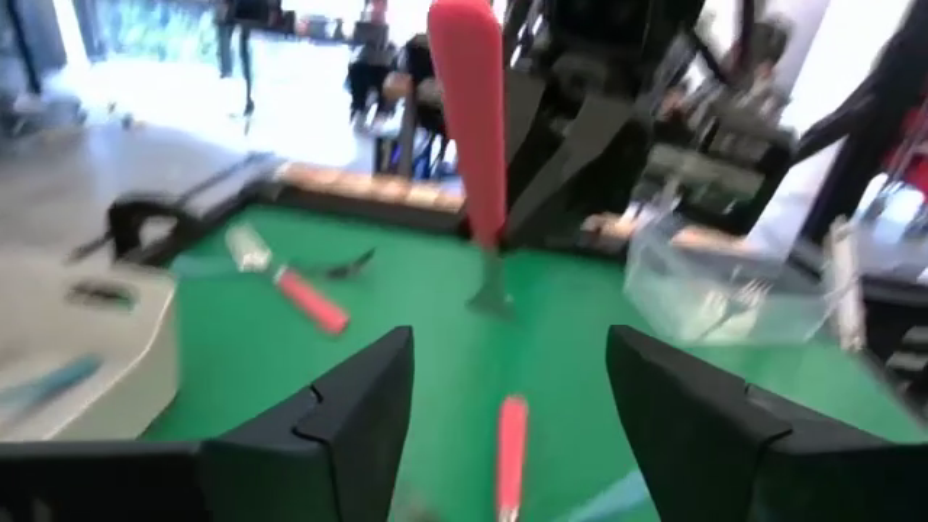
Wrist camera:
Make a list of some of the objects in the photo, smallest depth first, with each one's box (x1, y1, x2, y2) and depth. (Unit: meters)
- light blue utensil: [0, 354, 103, 429], 0.296 m
- white plastic bin: [0, 252, 178, 442], 0.330 m
- clear plastic container: [625, 215, 838, 347], 0.448 m

